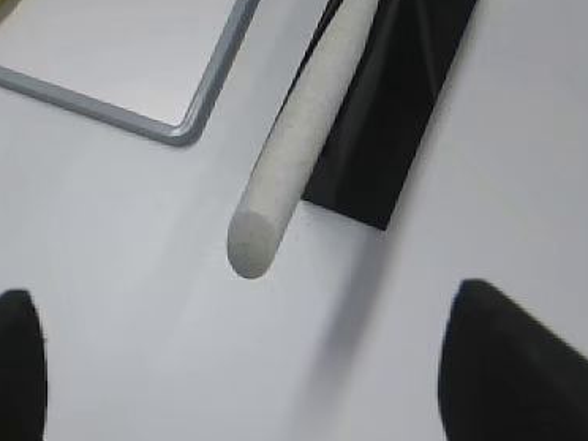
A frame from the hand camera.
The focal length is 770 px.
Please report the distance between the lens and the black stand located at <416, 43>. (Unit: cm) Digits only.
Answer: 37
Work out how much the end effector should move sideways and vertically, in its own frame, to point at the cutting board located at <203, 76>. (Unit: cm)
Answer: left 2 / down 5
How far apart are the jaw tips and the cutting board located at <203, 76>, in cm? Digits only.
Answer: 32
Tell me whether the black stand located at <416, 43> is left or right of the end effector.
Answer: right
